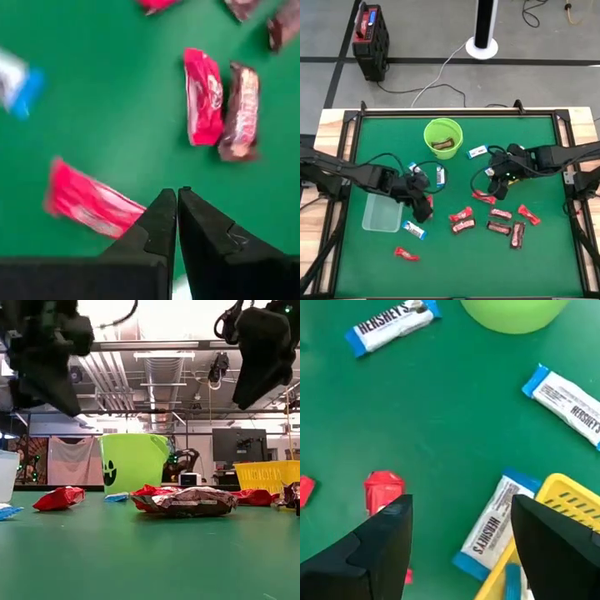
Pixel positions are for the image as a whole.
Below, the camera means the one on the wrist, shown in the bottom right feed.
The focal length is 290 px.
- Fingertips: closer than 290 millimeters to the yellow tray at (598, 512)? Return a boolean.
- True
